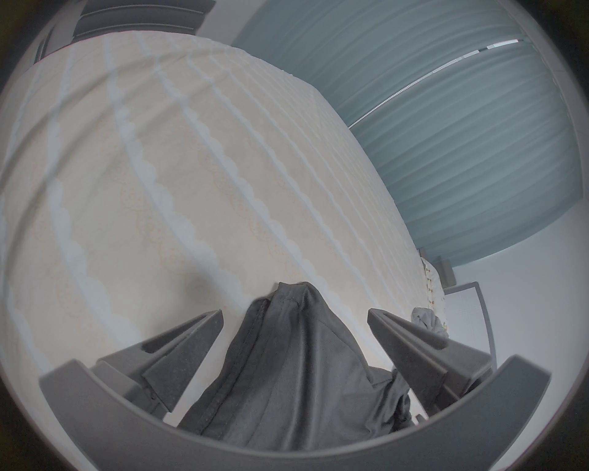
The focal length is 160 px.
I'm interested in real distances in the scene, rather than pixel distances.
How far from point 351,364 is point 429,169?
1452mm

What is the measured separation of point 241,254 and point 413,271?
831 mm

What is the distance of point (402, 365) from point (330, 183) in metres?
0.30

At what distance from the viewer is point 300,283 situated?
6.21 inches

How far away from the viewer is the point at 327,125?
0.50m

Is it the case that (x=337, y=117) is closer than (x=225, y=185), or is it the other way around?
(x=225, y=185)

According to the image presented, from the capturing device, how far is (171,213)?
10.0cm

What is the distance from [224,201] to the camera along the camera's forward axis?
0.14m

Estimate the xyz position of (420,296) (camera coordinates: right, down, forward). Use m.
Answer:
(0.639, 0.308, 0.635)

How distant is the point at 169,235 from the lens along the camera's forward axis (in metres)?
0.10

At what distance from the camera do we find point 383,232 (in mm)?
450

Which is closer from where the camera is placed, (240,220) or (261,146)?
(240,220)

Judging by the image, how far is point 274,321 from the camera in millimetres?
119

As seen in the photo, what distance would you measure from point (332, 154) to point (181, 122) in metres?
0.35

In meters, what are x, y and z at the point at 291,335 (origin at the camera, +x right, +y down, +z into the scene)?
(-0.002, 0.087, 0.124)

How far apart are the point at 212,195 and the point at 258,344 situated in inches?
5.00

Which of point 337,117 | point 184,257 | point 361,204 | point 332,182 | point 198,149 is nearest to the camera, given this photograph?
point 184,257

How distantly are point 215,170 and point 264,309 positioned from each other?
13.4 centimetres

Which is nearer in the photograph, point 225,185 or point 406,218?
point 225,185

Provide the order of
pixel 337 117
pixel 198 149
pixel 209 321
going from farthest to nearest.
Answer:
pixel 337 117, pixel 198 149, pixel 209 321

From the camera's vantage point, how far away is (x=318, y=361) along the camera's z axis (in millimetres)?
132

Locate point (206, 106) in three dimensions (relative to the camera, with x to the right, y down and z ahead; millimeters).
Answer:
(-111, -166, 153)

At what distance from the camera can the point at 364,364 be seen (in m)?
0.17
